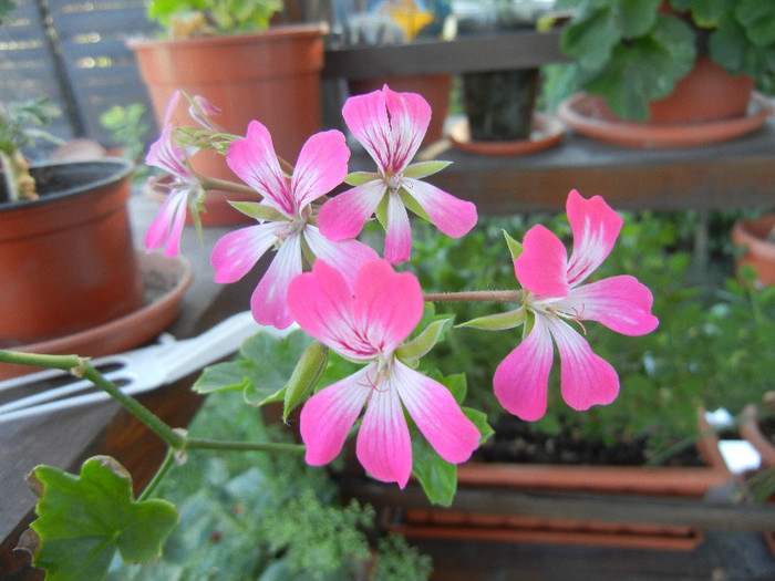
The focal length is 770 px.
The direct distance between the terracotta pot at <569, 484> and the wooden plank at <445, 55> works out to 47.3cm.
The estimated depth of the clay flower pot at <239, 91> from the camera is 61.8cm.
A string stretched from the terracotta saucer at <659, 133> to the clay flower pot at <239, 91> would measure 39.8cm.
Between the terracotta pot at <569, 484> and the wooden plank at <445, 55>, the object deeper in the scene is the terracotta pot.
